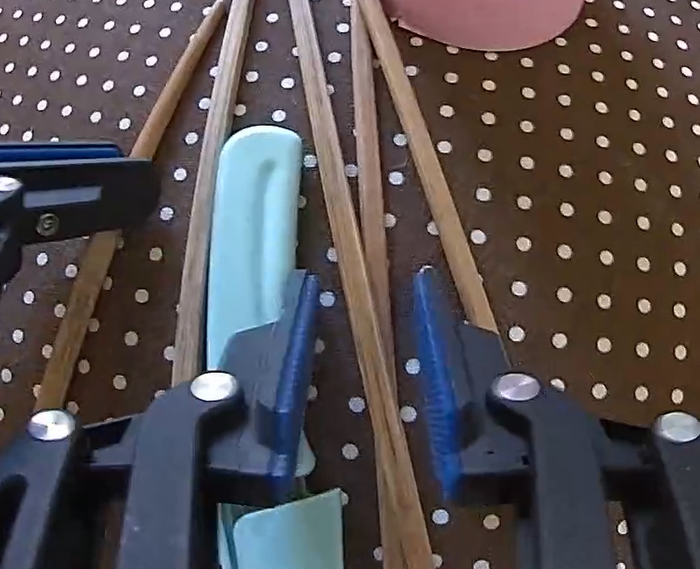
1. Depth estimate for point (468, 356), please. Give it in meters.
Point (468, 356) sits about 0.096 meters away.
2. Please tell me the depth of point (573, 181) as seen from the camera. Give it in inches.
Point (573, 181) sits about 5.4 inches away.
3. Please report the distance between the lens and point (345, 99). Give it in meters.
About 0.145 meters from the camera.
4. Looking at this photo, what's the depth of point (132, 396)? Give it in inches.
About 5.0 inches.
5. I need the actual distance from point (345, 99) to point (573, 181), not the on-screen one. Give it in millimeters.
They're about 68 millimeters apart.
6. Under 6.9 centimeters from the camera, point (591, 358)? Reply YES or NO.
NO
